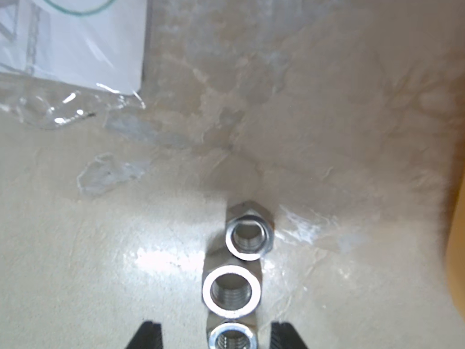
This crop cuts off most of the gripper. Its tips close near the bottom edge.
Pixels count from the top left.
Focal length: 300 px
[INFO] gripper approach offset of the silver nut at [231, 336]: 3 cm
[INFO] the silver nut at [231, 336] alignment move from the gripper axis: 1 cm to the right and 4 cm down
